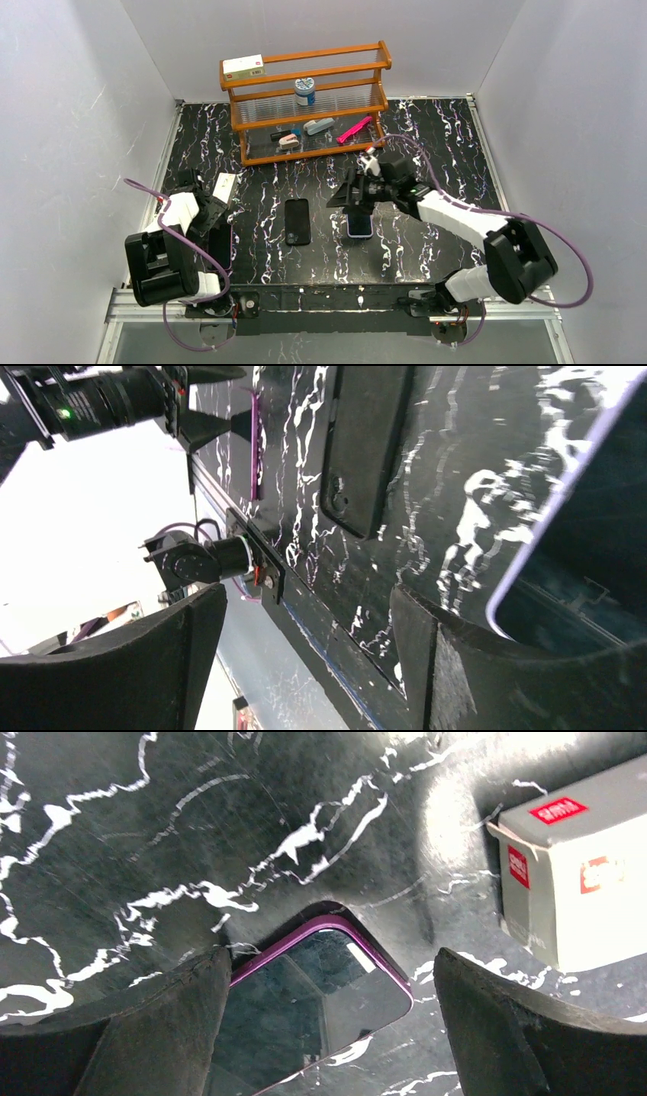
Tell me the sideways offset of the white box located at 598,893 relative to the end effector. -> right by 0.080 m
